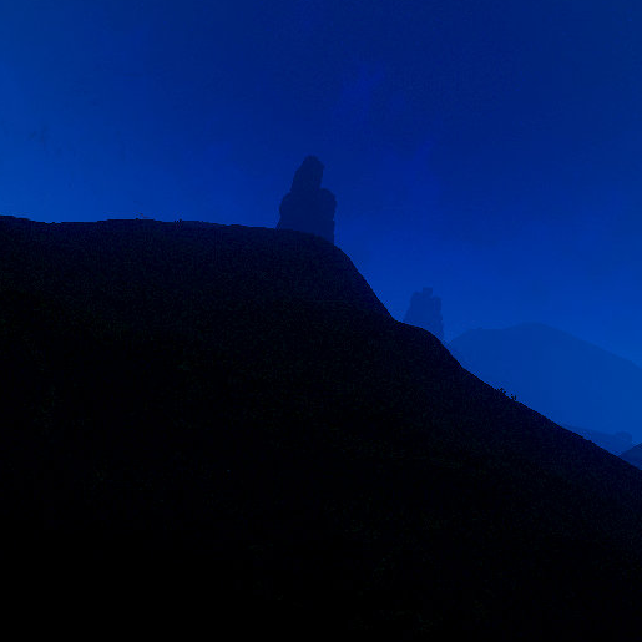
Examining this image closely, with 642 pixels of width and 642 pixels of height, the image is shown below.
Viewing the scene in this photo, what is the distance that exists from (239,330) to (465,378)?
59.9 ft

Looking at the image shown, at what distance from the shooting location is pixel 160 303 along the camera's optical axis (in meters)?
24.8

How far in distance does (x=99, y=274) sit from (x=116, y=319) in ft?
25.7

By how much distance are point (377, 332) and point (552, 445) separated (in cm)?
1461

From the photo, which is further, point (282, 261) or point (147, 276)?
point (282, 261)

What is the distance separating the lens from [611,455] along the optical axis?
99.3ft

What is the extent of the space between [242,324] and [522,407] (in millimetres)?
24095

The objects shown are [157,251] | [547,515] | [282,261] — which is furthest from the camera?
[282,261]

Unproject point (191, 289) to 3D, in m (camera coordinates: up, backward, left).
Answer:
(2.18, -27.56, 8.94)

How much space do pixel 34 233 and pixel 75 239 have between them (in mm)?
3739

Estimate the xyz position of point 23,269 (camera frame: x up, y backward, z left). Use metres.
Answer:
(2.63, -20.42, 15.23)

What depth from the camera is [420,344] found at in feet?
97.4

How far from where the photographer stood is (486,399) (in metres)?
30.0

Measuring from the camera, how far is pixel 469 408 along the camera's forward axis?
28326mm

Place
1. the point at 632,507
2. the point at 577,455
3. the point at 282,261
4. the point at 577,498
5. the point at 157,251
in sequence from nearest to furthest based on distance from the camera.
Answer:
1. the point at 577,498
2. the point at 632,507
3. the point at 577,455
4. the point at 157,251
5. the point at 282,261

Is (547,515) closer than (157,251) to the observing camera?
Yes

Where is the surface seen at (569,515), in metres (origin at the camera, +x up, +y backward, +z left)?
(-8.83, -18.33, -11.29)

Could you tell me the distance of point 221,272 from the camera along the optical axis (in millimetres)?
31043

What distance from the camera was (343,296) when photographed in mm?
39591

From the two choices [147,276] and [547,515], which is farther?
[147,276]

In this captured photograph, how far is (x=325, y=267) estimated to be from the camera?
42574mm

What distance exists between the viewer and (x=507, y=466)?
20456 millimetres

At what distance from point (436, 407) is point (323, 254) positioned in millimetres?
22544
